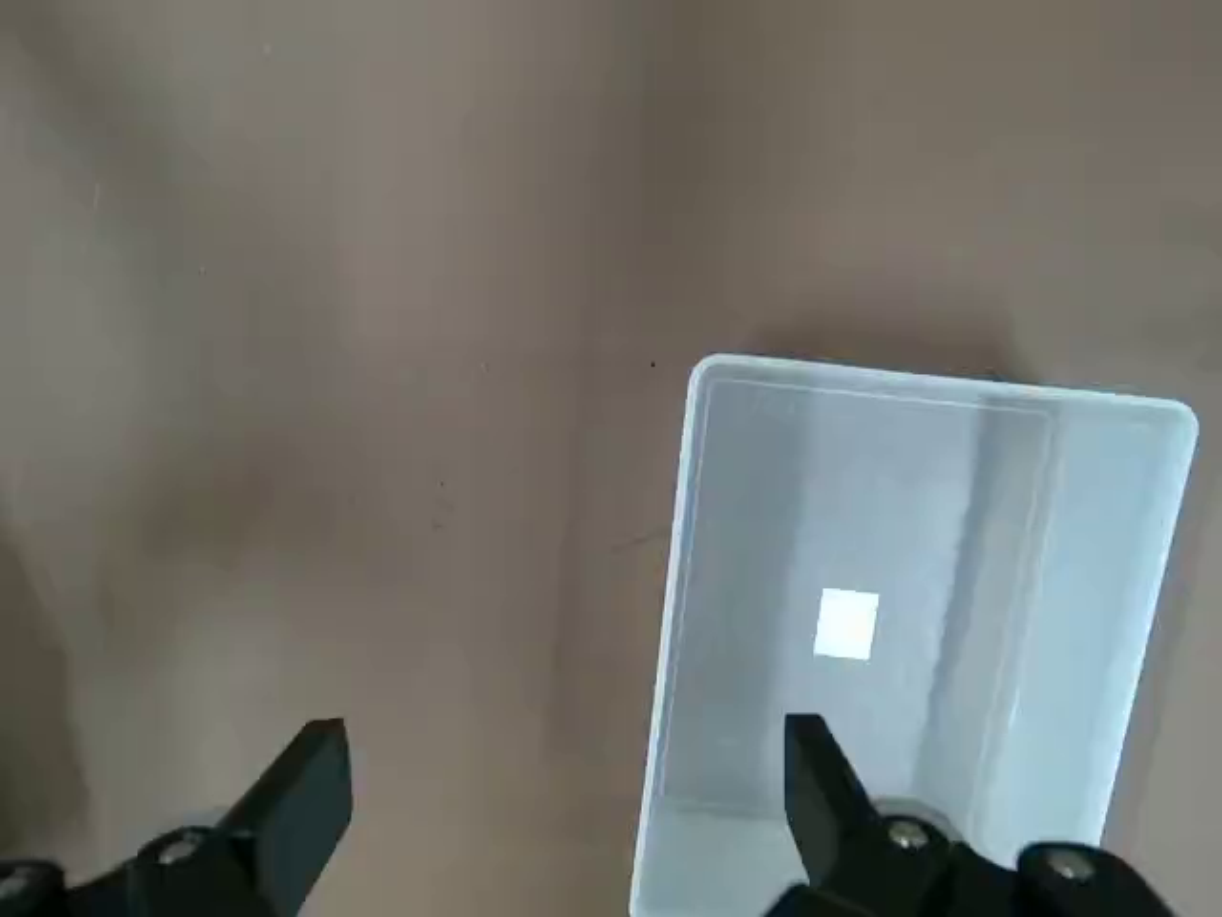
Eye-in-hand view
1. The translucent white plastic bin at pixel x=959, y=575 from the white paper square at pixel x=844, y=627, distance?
Approximately 7.7 cm
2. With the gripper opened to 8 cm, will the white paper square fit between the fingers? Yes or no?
Yes
